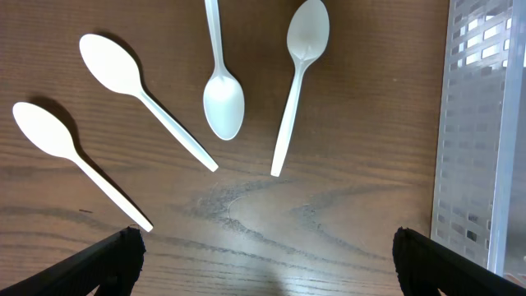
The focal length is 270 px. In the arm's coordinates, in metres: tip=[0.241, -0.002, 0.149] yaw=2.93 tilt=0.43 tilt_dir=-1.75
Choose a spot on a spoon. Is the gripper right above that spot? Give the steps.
Spoon: at (110, 62)
Where the gripper would land: (267, 178)
Error right in the picture: about -0.147 m
Error up in the picture: about 0.108 m
Picture right, in the arm's axes = (cos(yaw), sin(yaw)) = (cos(2.93), sin(2.93)) = (-0.978, 0.210)
Picture up, in the arm's axes = (-sin(yaw), cos(yaw)) = (-0.210, -0.978)
Move = error right * picture right + error up * picture up = -0.147 * (-0.978, 0.210) + 0.108 * (-0.210, -0.978) = (0.121, -0.136) m
Goal = tip + move = (0.241, -0.002) + (0.121, -0.136) = (0.362, -0.138) m
Length of the move = sqrt(0.121^2 + (-0.136)^2) = 0.182 m
Lined up (within 0.02 m)? 0.182 >= 0.02, so no
